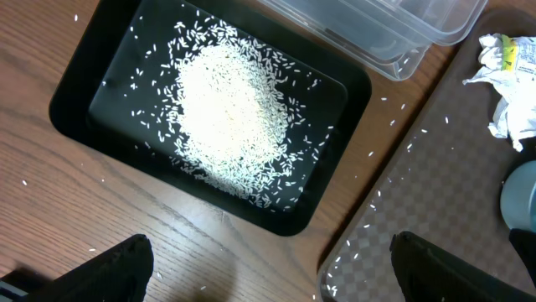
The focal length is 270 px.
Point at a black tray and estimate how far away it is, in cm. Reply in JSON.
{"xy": [90, 106], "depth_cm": 28.6}
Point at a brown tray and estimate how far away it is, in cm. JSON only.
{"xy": [432, 198], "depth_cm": 32.0}
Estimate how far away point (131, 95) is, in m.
0.29
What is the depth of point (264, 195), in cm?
30.5
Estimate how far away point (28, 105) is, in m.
0.28
